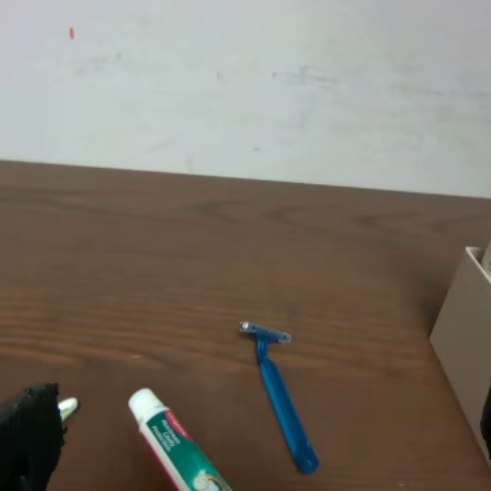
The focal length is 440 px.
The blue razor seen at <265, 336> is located 0.259 metres from the end effector's fingertips.
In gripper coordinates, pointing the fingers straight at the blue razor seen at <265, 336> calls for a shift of 0.001 metres right and 0.146 metres down.
